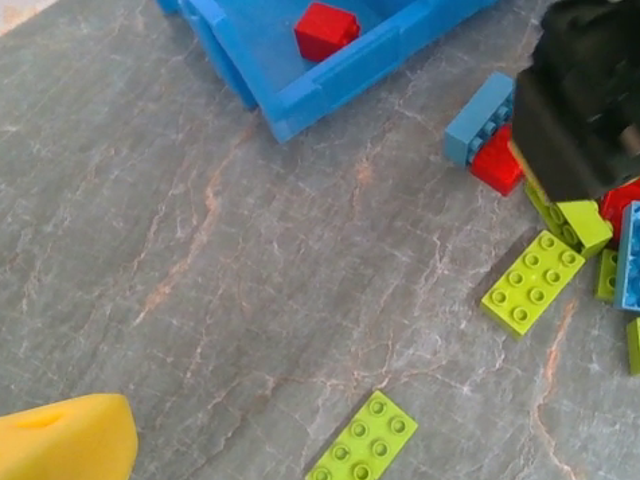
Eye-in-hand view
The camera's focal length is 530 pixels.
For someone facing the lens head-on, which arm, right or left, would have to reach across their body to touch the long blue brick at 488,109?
right

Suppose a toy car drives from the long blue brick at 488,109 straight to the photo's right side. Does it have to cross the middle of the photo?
no

